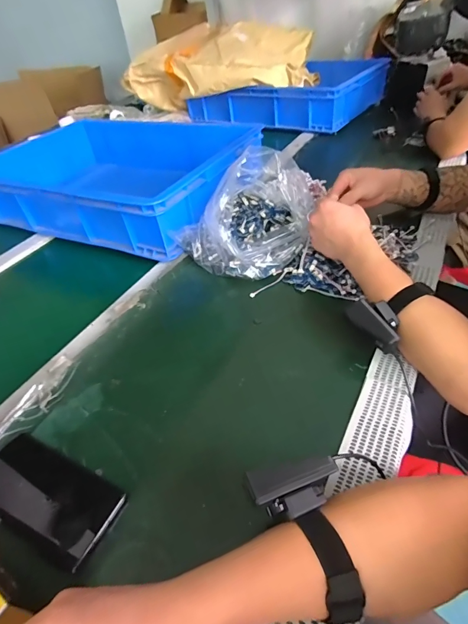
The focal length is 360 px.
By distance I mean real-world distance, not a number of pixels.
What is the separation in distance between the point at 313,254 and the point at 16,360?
65.6cm

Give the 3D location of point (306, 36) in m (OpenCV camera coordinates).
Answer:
(0.243, -0.924, 1.213)

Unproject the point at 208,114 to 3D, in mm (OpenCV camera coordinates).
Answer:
(-92, -709, 1294)

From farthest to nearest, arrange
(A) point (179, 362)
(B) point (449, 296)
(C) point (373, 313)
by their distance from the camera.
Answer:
(B) point (449, 296) → (A) point (179, 362) → (C) point (373, 313)

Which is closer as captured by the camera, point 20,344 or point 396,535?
point 396,535

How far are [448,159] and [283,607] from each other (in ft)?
3.32

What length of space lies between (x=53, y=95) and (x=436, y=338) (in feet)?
7.50

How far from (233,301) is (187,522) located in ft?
1.03

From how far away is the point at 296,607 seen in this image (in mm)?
237

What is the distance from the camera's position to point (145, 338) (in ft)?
1.71

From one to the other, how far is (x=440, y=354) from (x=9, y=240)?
0.98 m

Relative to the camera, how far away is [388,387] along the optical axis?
1.390 feet

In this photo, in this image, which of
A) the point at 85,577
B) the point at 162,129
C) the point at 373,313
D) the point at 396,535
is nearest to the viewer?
the point at 396,535

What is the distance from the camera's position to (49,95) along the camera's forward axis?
195.3cm

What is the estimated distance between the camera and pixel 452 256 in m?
1.04

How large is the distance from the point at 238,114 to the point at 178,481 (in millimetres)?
1200

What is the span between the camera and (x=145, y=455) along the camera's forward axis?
38.8 cm

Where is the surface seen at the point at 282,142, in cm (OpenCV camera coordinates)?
(16.5, -57.3, 122.3)

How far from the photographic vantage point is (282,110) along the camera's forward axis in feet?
3.67

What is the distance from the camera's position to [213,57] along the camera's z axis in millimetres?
1147

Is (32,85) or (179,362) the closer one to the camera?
(179,362)

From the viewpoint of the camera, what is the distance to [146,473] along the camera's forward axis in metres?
0.38

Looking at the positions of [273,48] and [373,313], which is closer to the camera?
[373,313]
